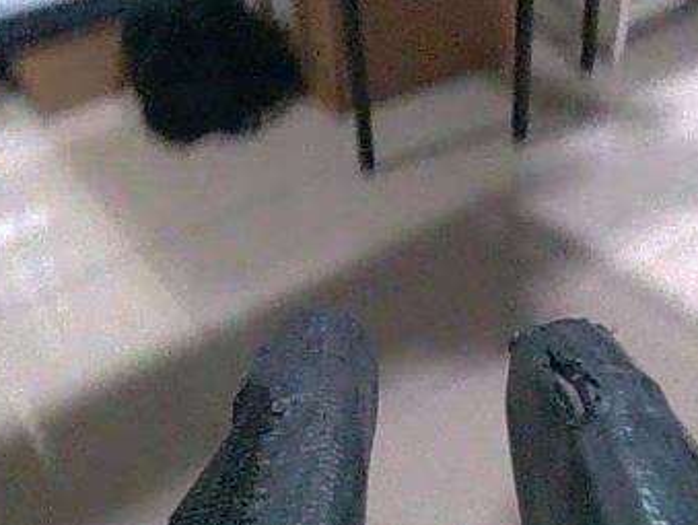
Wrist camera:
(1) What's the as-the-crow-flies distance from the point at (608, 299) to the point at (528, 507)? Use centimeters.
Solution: About 114.7 centimeters
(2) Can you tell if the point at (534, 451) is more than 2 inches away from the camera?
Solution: Yep
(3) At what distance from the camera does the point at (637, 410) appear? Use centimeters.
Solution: About 7.1 centimeters
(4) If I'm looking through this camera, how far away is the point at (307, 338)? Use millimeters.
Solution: About 88 millimeters
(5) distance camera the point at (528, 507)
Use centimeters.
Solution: About 8.2 centimeters
